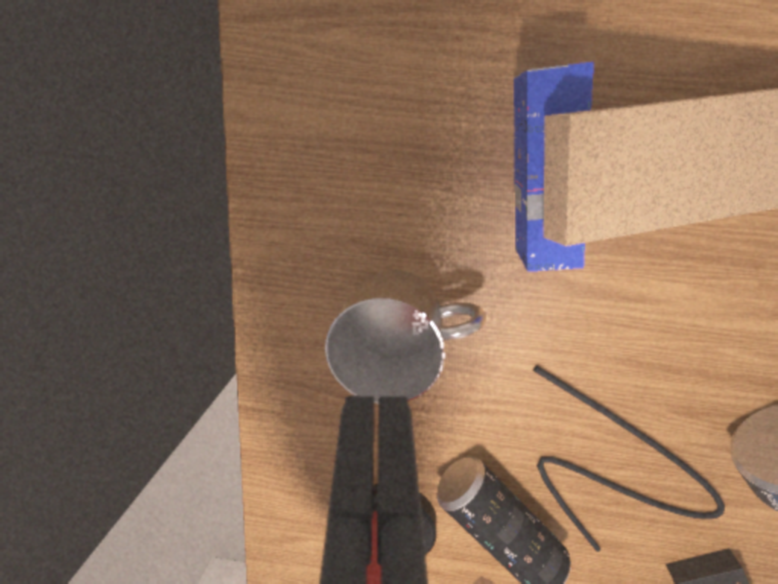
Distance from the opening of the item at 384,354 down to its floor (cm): 6.1
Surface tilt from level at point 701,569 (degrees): 89
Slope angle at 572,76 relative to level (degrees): 0
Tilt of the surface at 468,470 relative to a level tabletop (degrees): 90
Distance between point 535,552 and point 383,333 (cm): 23.2
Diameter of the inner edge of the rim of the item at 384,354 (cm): 8.0
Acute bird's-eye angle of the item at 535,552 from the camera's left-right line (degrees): 48
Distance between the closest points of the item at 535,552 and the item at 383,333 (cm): 11.0
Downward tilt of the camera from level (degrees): 68
